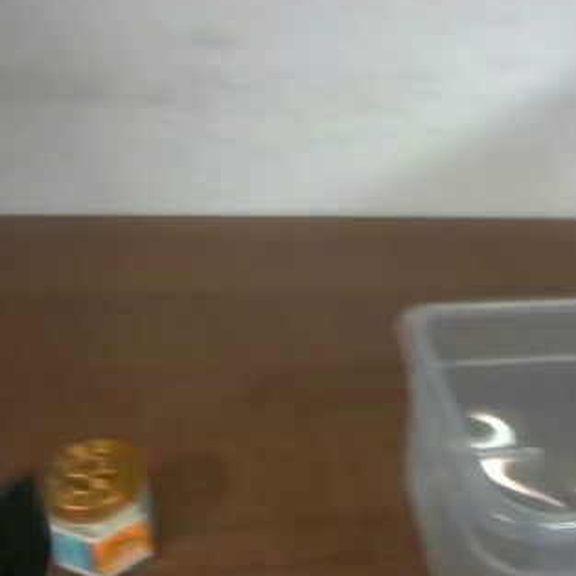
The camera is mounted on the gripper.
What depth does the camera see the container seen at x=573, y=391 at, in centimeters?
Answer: 32.8 centimeters from the camera.
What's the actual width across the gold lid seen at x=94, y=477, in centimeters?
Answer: My estimate is 3.8 centimeters.
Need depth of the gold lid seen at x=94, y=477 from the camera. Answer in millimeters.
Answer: It's about 252 millimeters away.
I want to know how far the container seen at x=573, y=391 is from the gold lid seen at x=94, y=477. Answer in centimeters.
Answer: 24.5 centimeters
